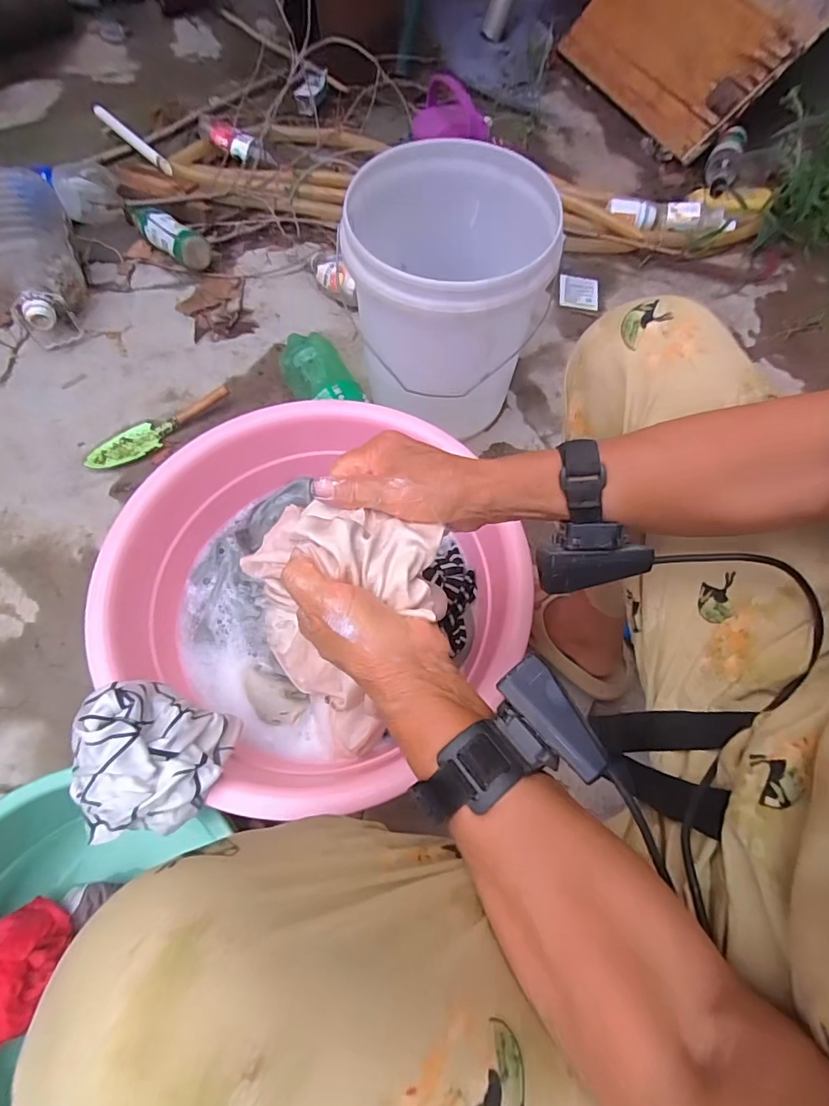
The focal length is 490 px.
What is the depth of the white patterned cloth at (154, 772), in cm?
45.1
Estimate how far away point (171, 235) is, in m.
0.976
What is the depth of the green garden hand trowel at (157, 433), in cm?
85.0
